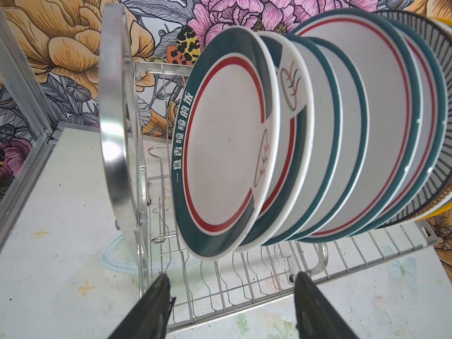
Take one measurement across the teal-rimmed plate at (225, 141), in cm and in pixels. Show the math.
Real size ≈ 16.5 cm
Opposite edges: (214, 259), (236, 26)
Apparent size = √((236 - 214)² + (259 - 26)²) = 234 px
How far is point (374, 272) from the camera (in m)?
0.572
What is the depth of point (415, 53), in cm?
14.5
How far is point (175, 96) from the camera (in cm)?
51.3
